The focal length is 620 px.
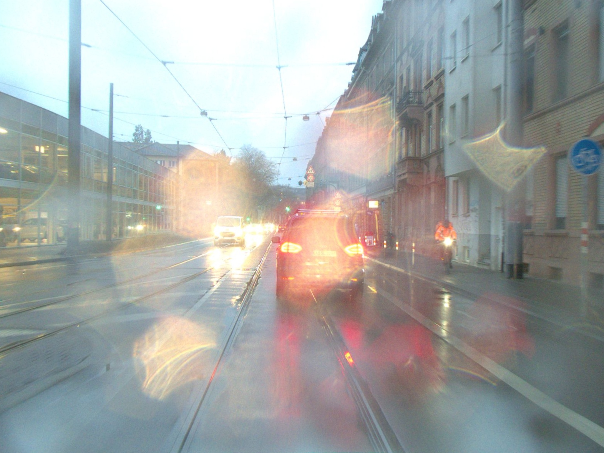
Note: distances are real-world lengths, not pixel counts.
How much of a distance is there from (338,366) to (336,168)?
42240mm

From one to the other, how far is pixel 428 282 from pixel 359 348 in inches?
393

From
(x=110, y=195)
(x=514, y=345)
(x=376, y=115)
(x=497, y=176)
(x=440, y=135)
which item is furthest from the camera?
(x=376, y=115)

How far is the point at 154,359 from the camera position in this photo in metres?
7.00

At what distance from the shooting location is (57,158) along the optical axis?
1375 inches

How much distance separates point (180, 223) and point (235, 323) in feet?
224

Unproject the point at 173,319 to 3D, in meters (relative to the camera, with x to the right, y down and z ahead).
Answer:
(-2.05, 1.41, 9.94)

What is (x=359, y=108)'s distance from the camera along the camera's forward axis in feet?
195

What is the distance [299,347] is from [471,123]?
44.6 feet

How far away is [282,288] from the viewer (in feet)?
38.7

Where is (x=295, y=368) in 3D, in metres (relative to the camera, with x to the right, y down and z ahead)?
(-0.11, 2.53, 11.64)

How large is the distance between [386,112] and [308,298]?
3368 cm

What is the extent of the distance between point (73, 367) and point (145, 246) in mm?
29754

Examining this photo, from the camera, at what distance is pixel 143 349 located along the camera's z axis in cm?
756

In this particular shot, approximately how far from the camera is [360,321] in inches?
464

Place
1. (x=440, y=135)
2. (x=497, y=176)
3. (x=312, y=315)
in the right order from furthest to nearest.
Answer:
(x=440, y=135) > (x=497, y=176) > (x=312, y=315)

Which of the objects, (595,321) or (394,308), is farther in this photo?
(394,308)

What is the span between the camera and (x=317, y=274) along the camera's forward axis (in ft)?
39.0

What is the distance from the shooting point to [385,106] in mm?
44965

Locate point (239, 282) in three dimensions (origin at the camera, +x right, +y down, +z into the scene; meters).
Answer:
(-1.17, 1.01, 11.74)

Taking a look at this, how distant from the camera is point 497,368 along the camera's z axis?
7.03 metres

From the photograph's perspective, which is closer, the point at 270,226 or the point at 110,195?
the point at 270,226

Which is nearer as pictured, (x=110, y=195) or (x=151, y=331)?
(x=151, y=331)
